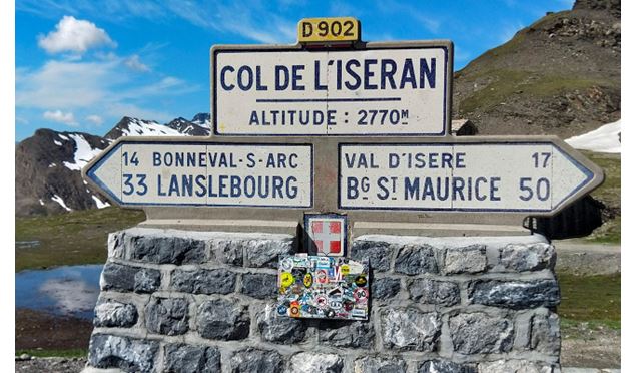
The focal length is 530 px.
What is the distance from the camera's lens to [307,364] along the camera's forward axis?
3.56 m

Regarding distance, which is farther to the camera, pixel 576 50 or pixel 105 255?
pixel 576 50

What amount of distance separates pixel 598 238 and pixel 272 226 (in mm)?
20143

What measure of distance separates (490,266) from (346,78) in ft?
5.20

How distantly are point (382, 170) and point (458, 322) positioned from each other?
1.12 m

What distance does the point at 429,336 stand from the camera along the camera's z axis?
11.3 ft

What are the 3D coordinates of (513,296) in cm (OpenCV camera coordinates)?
(124, 70, 335)

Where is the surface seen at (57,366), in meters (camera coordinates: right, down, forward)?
(-3.84, 2.65, 7.78)

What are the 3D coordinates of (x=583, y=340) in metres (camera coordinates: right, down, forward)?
(4.34, 2.52, 8.63)

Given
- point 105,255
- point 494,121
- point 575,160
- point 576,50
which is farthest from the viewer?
point 576,50

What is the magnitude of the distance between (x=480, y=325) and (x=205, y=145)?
7.40ft

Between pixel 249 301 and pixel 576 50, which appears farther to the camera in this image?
pixel 576 50

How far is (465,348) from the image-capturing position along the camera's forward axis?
11.2ft

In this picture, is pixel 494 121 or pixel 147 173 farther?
pixel 494 121

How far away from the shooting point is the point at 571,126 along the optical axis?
49.2 m

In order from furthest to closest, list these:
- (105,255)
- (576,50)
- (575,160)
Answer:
1. (576,50)
2. (105,255)
3. (575,160)

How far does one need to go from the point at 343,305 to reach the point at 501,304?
1020mm

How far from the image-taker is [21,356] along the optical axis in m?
8.38

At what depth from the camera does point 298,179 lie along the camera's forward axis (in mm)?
3744

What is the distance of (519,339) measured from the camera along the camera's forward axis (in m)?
3.35

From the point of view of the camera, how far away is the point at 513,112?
49.9 m

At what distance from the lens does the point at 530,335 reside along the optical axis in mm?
3336

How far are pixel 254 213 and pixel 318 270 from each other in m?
0.61
